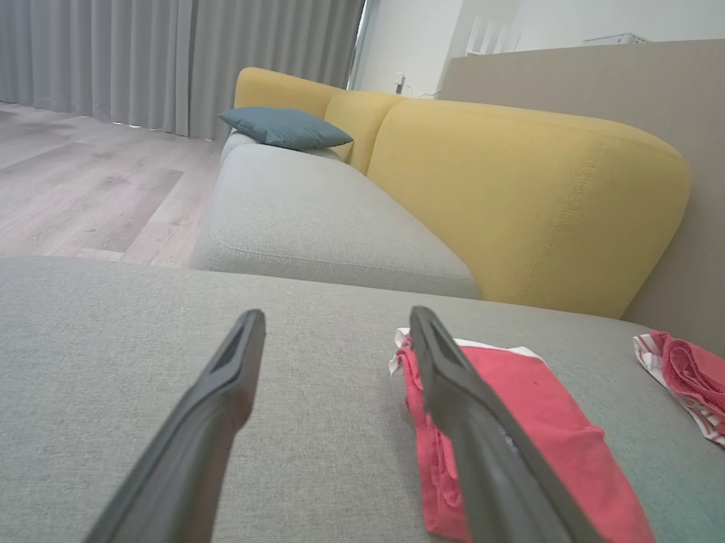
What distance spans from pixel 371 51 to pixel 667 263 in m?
2.837

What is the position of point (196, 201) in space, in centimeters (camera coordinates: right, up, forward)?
(-80.4, 34.1, 174.9)

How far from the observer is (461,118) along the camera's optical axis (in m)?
1.054

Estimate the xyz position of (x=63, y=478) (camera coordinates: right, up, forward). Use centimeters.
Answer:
(-16.2, -11.2, 17.8)

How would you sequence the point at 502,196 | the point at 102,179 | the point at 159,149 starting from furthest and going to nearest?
the point at 159,149
the point at 102,179
the point at 502,196

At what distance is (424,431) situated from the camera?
22.9 centimetres

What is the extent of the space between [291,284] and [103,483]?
30.1 cm

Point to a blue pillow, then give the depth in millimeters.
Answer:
(285, 126), 1636 millimeters

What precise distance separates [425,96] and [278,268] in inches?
66.48

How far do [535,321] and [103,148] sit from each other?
2.694 metres

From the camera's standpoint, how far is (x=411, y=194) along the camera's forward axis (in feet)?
3.991

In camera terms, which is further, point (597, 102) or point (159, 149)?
point (159, 149)

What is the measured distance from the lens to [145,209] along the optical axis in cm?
150.8

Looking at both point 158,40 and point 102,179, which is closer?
point 102,179

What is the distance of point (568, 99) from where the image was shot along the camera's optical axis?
1100mm

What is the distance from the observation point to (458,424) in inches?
2.95

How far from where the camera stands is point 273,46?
3.243 m

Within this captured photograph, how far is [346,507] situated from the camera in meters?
0.208
